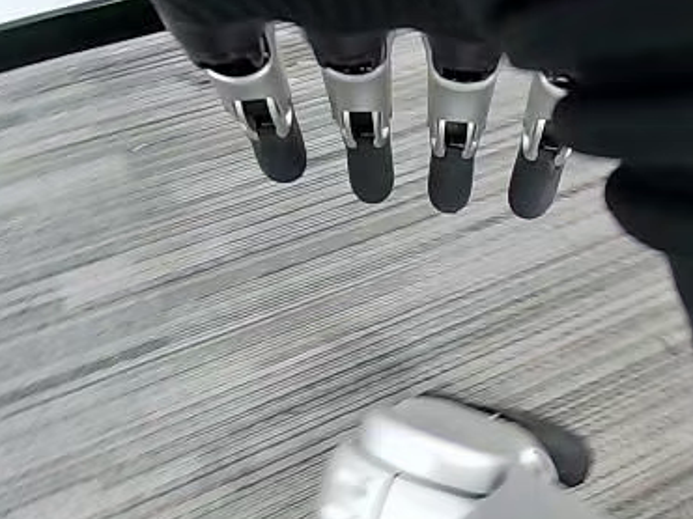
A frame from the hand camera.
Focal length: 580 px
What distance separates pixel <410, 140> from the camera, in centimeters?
Roughly 67.9 cm.
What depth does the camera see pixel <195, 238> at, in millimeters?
Roughly 633 mm.
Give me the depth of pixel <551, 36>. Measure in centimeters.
Roughly 6.3 cm.
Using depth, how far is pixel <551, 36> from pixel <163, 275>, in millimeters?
Roughly 593 mm.
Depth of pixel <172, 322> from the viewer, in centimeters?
Roughly 60.4 cm.
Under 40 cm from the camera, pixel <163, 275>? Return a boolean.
False
